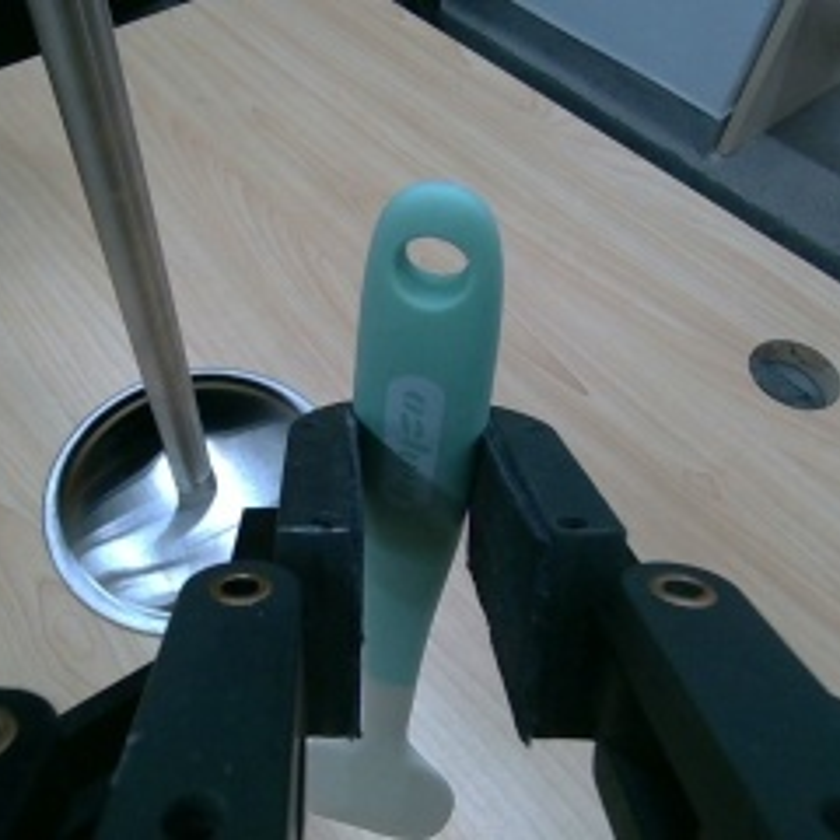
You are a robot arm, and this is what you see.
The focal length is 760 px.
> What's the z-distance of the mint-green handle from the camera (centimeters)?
8.9cm.
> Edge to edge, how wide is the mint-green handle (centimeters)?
1.5cm.
